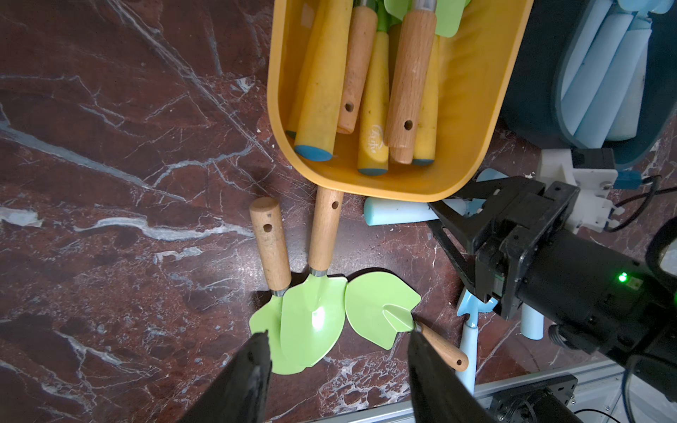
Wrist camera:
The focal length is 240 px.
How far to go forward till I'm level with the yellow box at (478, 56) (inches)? about 6.4in
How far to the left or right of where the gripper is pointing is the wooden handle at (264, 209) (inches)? left by 2.2in
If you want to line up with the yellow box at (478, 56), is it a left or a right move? right
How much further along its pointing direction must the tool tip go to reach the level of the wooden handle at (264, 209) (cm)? about 9.7cm
